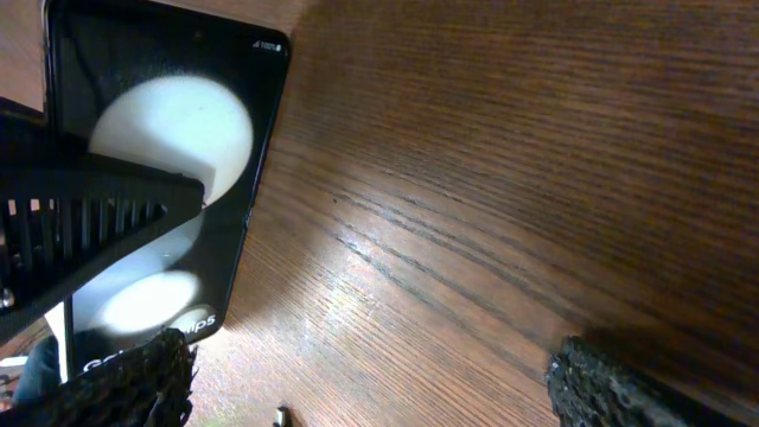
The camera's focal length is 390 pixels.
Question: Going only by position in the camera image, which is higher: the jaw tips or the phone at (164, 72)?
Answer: The phone at (164, 72).

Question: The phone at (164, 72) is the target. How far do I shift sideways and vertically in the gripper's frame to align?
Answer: Left by 6.6 cm and up by 6.1 cm.

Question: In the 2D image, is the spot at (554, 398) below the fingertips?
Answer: Yes.

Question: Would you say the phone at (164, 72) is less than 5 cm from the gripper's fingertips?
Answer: No.

